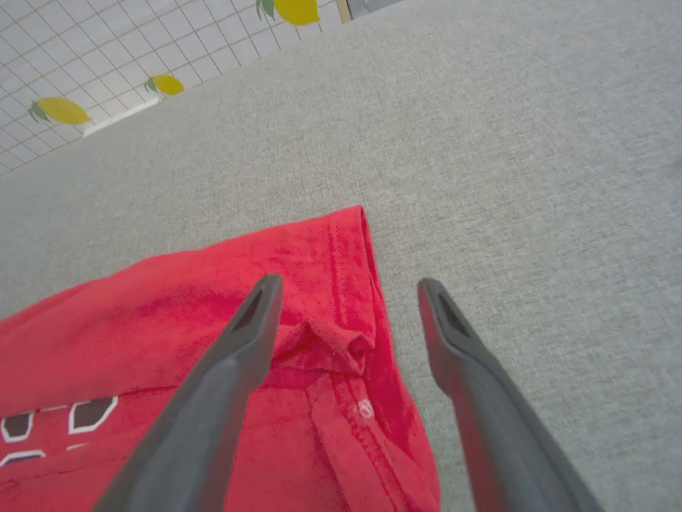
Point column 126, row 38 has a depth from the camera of 700mm.
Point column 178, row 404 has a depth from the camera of 65mm.
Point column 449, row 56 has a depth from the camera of 236mm.
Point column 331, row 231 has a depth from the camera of 170mm.
